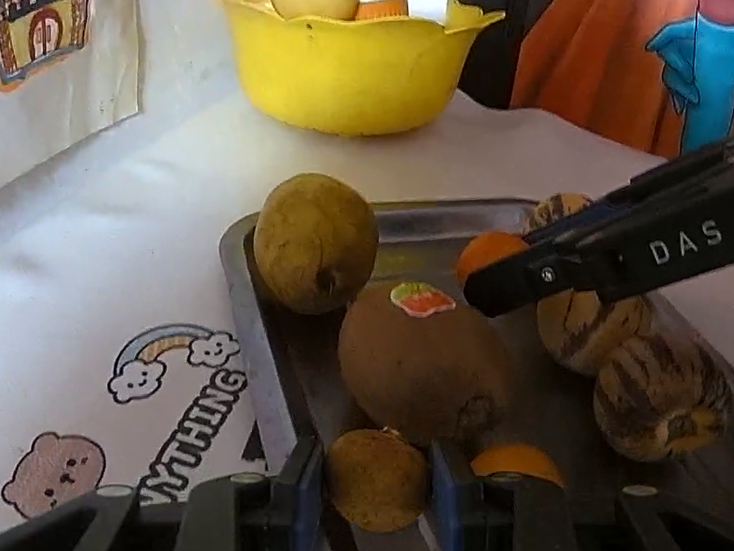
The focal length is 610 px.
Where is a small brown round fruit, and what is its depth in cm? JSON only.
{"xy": [377, 479], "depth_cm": 14.0}
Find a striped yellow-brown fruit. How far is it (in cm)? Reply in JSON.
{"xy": [659, 389], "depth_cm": 18.7}
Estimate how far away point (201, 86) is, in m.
0.456
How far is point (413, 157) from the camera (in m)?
0.419
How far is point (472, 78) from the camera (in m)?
0.754
